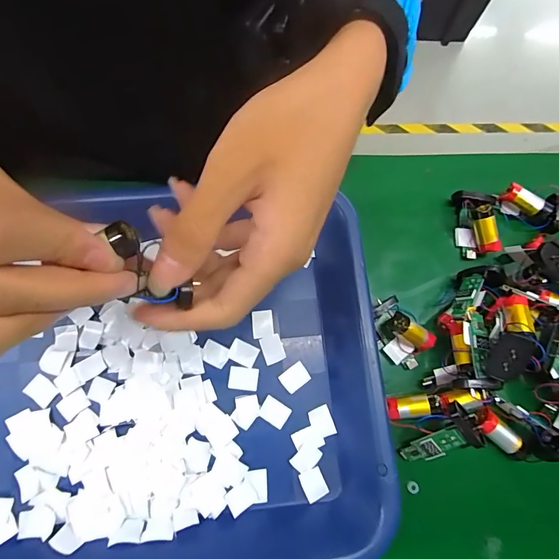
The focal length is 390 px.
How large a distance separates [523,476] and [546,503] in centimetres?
2.8

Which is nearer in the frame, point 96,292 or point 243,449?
point 96,292

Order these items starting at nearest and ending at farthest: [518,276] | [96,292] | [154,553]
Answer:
[96,292]
[154,553]
[518,276]

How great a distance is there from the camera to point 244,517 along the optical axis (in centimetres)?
25.4

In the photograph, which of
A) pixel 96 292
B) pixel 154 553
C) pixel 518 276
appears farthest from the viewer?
pixel 518 276

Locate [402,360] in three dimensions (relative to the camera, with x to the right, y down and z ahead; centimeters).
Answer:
(9.0, 6.0, 28.5)

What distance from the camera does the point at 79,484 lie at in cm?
25.4

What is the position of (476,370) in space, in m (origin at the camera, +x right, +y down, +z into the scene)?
(0.125, 0.058, 0.247)

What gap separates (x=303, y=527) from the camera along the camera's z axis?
0.867 feet

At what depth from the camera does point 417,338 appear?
275 mm

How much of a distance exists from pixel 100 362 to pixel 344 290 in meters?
0.18

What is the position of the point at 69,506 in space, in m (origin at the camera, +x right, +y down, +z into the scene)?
(-0.134, 0.145, 0.248)

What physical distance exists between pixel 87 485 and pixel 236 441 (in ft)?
0.33

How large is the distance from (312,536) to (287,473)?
49 mm

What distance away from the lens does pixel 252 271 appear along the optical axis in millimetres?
168

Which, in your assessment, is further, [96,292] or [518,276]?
[518,276]

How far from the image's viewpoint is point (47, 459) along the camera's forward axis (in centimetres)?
25.6

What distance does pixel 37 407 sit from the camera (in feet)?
0.87

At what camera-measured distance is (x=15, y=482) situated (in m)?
0.25

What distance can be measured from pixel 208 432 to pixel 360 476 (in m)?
0.10

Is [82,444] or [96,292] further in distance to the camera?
[82,444]

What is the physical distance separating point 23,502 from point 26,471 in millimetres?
18

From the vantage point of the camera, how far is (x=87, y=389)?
0.27 meters
